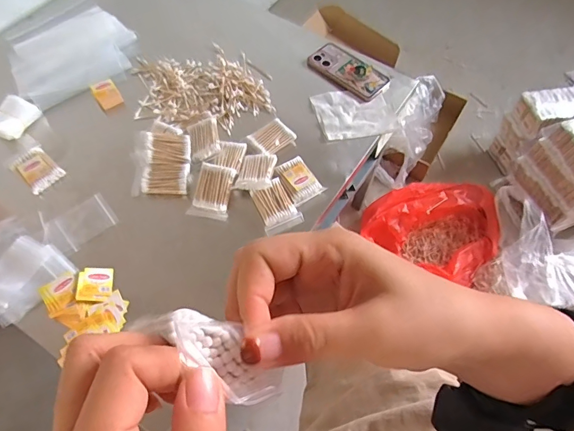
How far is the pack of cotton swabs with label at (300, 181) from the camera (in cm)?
70.8
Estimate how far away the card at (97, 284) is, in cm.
61.0
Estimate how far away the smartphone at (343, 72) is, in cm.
84.1
